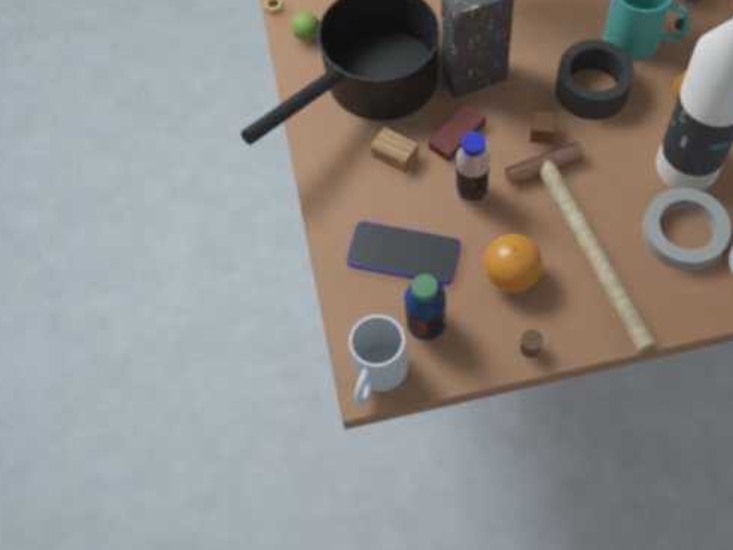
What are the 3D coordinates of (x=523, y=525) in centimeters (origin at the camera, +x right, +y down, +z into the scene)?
(32.9, 52.5, 194.2)

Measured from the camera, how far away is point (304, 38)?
1.406m

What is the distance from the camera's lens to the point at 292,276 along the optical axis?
7.372ft

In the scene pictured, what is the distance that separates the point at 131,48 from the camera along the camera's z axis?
8.502 feet

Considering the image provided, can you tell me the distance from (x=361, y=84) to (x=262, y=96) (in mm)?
1252

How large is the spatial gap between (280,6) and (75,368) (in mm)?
1099

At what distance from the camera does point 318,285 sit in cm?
124.6

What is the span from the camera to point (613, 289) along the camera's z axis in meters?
1.182

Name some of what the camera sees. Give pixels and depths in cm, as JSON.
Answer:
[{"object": "hammer", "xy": [583, 233], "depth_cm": 122.1}, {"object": "box", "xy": [476, 35], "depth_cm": 125.5}, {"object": "bottle", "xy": [714, 100], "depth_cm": 108.7}, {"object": "block", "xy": [395, 151], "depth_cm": 129.6}]

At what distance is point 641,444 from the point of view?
6.546 feet

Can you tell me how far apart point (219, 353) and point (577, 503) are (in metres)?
0.863

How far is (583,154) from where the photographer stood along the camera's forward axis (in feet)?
4.202

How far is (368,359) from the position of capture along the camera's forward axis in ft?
3.901

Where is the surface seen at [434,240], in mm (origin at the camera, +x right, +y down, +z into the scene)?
(91, -46, 1253)

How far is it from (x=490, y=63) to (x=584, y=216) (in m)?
0.264
